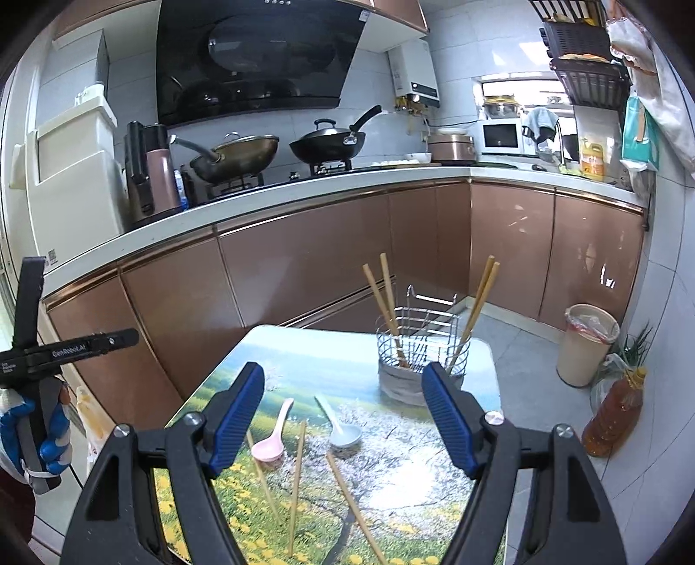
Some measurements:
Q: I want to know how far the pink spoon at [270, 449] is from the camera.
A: 342 mm.
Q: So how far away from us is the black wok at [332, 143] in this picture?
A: 884 mm.
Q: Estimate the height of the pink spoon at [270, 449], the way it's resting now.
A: 27 mm.
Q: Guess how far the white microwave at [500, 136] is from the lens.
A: 1267 mm.
